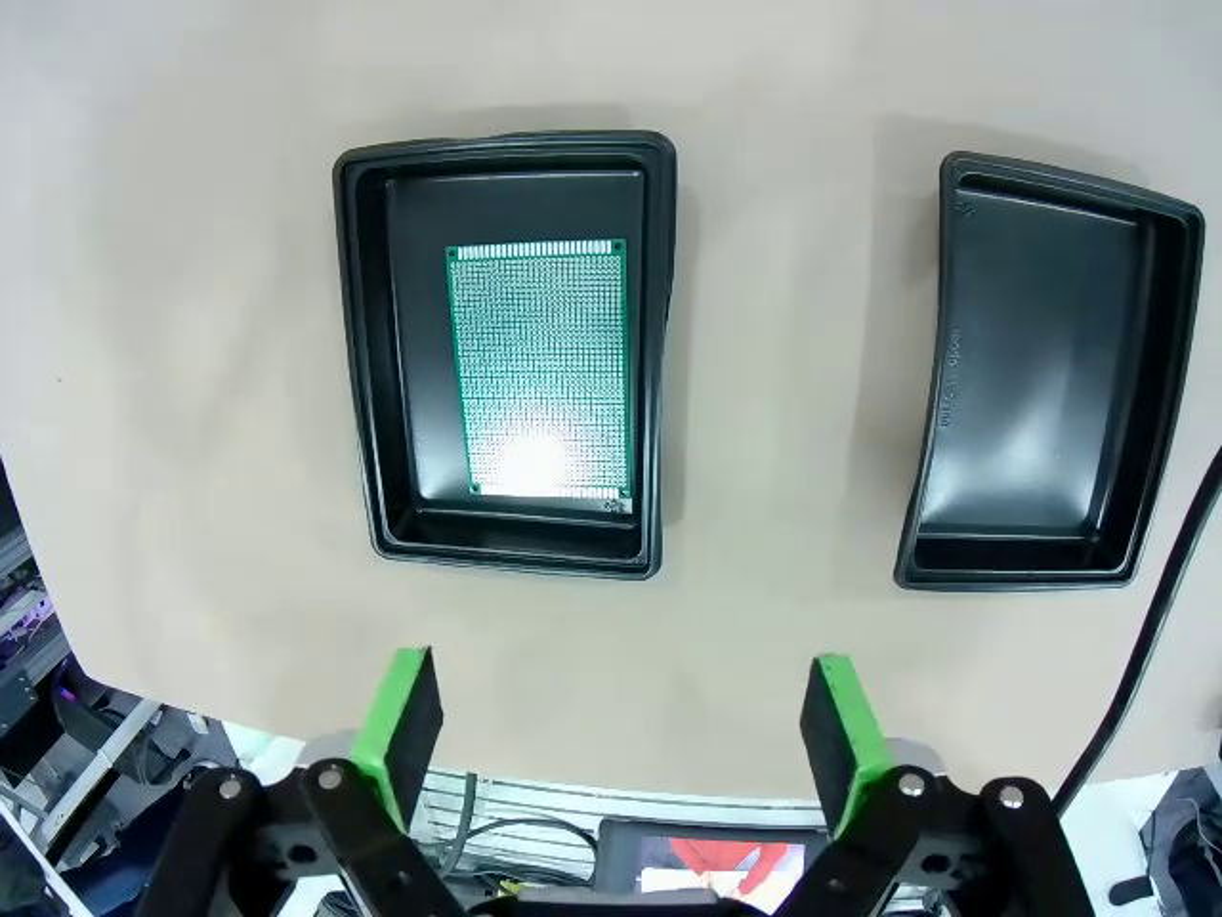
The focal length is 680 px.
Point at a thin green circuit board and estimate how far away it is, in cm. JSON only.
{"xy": [537, 306], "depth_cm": 29.1}
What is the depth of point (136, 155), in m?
0.279
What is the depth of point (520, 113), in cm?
25.8
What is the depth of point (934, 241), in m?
0.258
